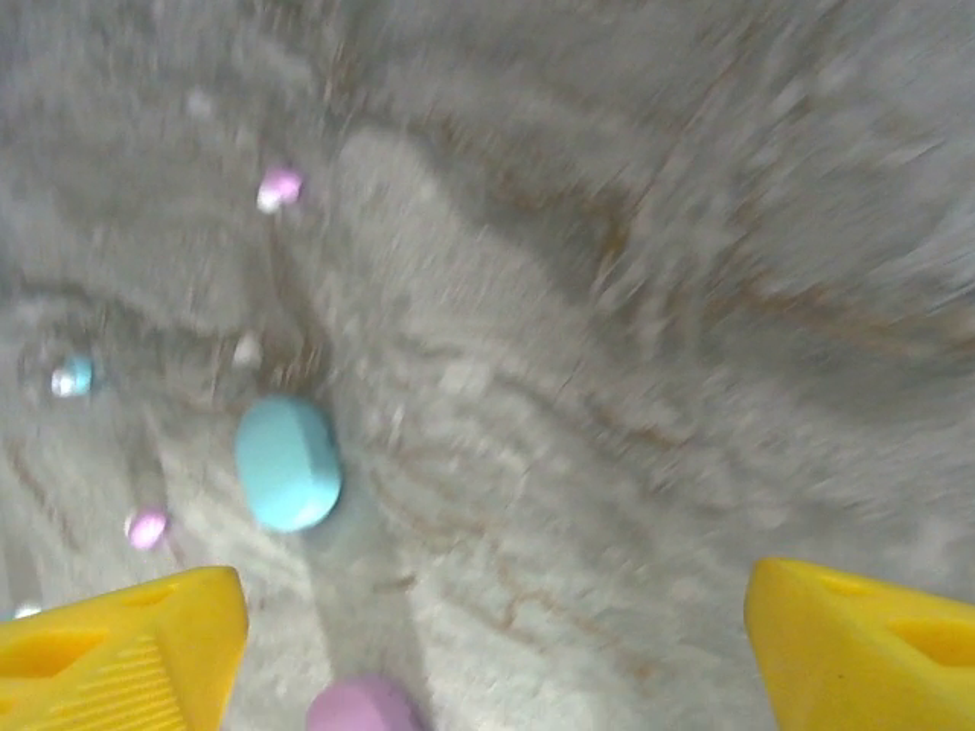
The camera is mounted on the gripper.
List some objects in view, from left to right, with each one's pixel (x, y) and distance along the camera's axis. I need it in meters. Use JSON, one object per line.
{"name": "small white bead", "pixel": [63, 381], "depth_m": 0.355}
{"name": "small blue bead", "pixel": [79, 369], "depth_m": 0.365}
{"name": "small pink bead", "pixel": [145, 530], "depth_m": 0.314}
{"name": "small white bead", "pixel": [247, 354], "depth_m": 0.316}
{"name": "small white bead", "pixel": [268, 200], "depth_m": 0.322}
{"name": "small pink bead", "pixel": [282, 186], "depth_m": 0.313}
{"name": "light blue oval object", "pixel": [288, 468], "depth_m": 0.256}

